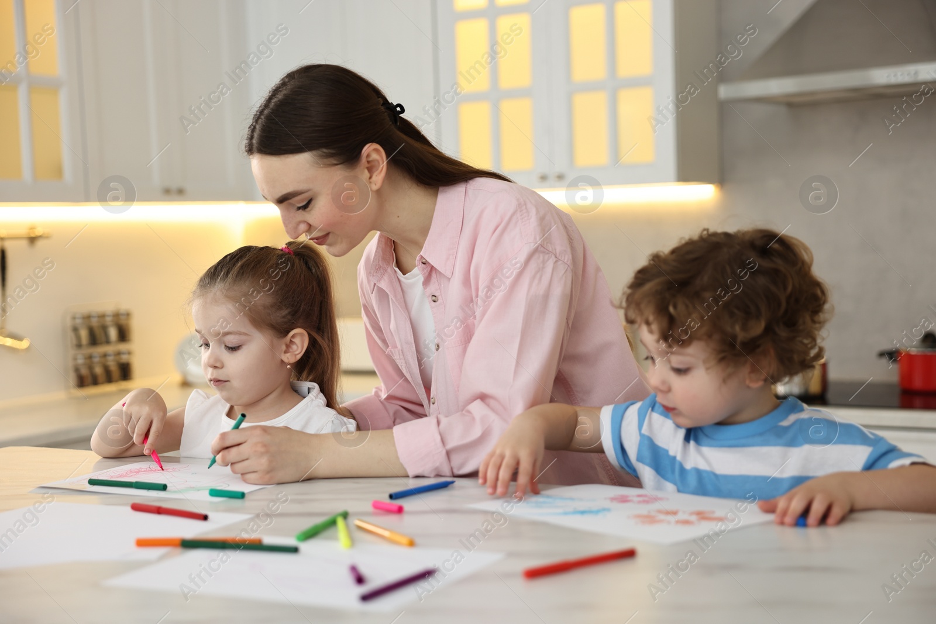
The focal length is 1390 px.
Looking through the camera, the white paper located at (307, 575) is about 1.3 meters away.
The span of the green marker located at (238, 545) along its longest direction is 0.1 meters.
